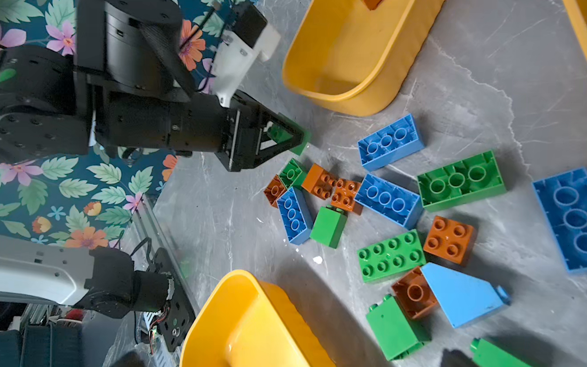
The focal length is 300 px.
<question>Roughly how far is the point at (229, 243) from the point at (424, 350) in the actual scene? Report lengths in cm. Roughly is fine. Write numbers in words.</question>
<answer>thirty-one centimetres</answer>
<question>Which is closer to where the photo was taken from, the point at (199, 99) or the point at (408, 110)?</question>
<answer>the point at (199, 99)</answer>
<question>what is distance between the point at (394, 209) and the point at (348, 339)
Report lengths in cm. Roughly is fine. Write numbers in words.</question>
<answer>thirteen centimetres</answer>
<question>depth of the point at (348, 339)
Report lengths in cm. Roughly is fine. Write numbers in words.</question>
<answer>thirty centimetres</answer>
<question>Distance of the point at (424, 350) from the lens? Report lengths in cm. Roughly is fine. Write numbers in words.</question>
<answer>twenty-six centimetres</answer>
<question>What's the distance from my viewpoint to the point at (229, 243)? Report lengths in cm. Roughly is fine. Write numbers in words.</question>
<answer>forty-eight centimetres</answer>
